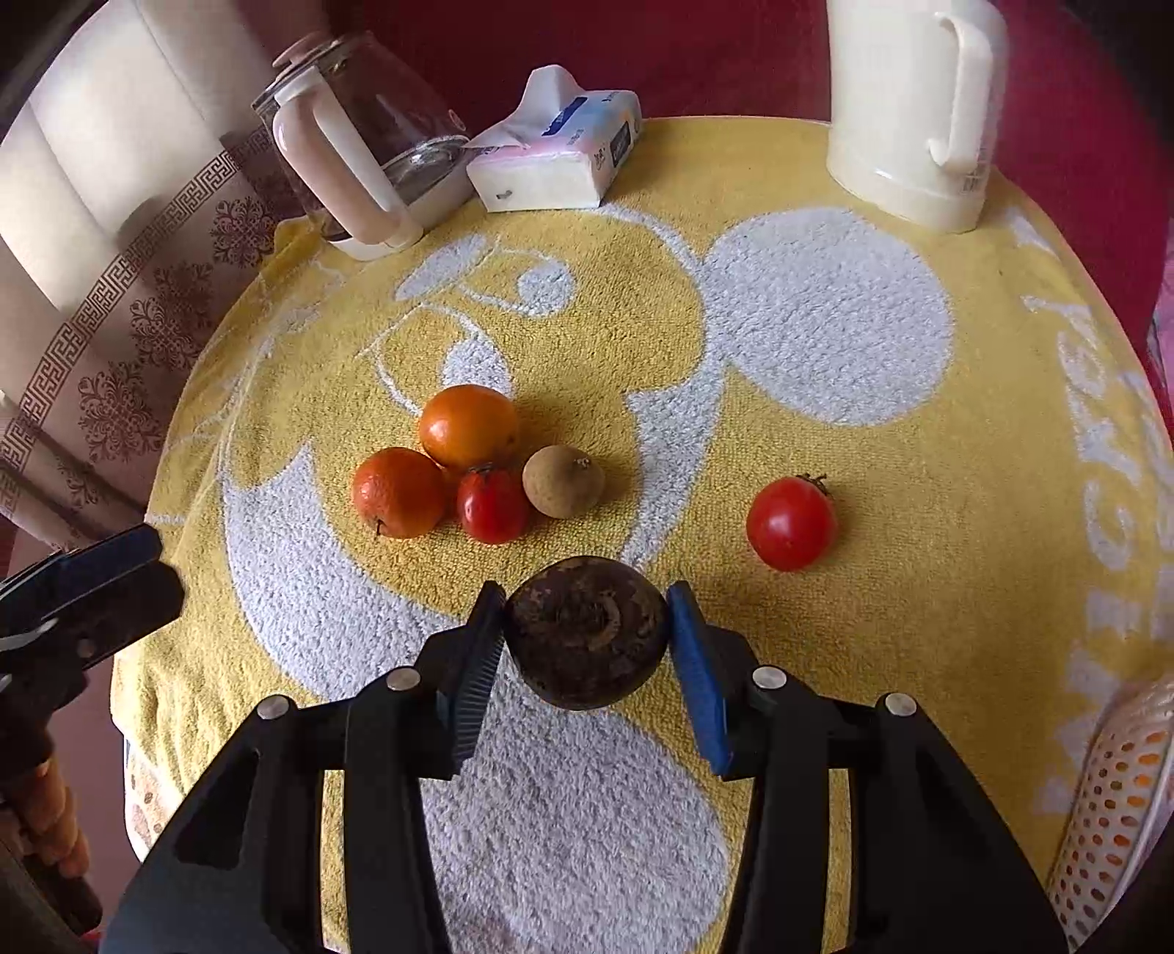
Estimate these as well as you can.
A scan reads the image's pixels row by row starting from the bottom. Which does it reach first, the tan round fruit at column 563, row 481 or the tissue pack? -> the tan round fruit
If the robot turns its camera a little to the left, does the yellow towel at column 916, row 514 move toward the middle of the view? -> no
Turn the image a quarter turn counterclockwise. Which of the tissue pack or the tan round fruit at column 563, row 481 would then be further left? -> the tissue pack
